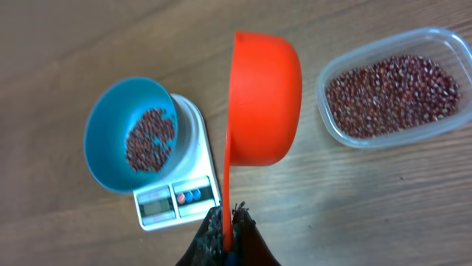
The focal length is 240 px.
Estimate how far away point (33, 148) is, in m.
0.559
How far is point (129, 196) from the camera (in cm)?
44.5
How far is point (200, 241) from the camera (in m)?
0.066
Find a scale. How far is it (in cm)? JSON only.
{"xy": [174, 202], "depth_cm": 39.1}
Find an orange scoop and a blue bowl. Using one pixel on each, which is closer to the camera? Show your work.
Orange scoop: pixel (264, 104), depth ≈ 8.7 cm
Blue bowl: pixel (136, 94), depth ≈ 38.8 cm
Comparison: 8.7 < 38.8
Closer to the camera: orange scoop
